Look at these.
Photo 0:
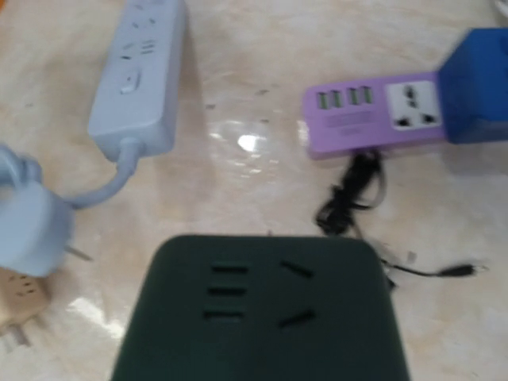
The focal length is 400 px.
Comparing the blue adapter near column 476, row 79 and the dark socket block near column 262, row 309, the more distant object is the blue adapter.
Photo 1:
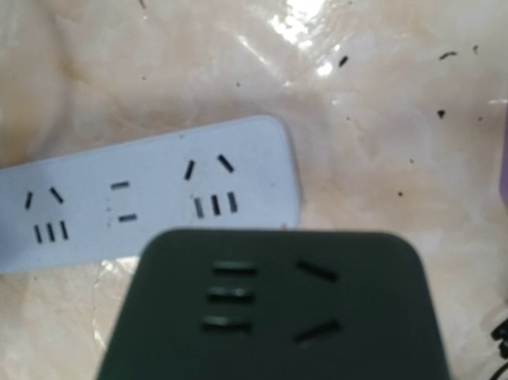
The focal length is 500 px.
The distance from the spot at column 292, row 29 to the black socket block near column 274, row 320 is 0.145 metres.
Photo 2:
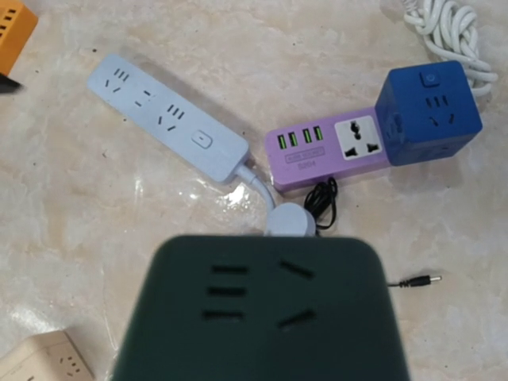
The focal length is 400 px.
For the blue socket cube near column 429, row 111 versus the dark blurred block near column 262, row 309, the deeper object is the blue socket cube.
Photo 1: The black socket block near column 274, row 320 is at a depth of 0.075 metres.
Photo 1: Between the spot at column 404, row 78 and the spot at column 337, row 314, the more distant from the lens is the spot at column 404, row 78.
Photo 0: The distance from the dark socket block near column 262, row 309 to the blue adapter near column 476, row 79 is 0.202 metres.
